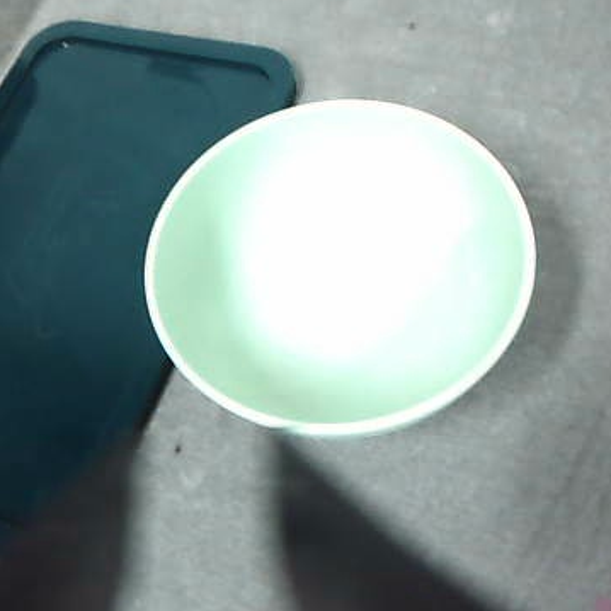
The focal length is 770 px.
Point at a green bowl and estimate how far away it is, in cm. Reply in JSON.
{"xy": [341, 256], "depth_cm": 34.0}
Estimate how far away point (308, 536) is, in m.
0.090
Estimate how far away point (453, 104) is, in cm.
36.2
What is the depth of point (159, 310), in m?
0.281
